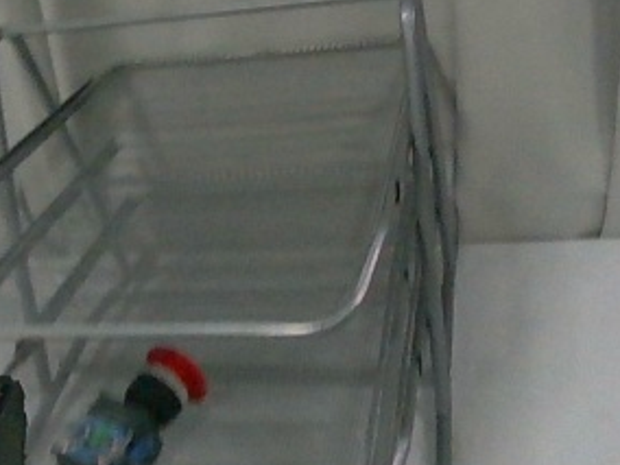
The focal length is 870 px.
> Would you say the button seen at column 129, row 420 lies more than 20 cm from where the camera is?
Yes
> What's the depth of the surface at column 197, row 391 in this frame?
About 45.1 cm
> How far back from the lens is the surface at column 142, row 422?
About 41.8 cm
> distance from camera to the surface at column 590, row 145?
About 66.2 cm
